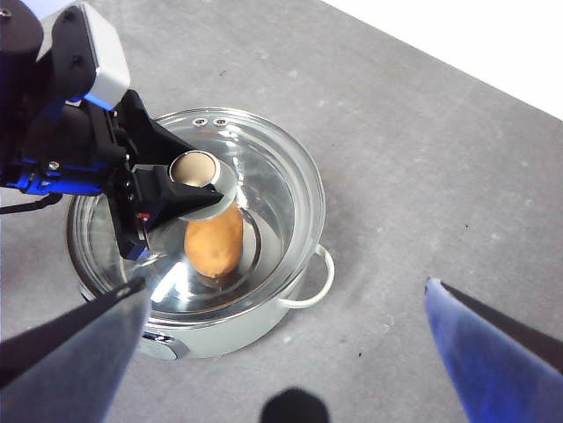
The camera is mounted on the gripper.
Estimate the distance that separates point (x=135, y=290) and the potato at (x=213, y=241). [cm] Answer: approximately 31.2 centimeters
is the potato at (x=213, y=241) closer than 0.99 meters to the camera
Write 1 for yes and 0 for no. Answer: 1
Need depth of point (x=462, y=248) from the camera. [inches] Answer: approximately 21.3 inches
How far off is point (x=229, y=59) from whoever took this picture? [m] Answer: approximately 0.707 meters
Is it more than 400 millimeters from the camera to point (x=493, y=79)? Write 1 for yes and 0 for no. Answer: 1
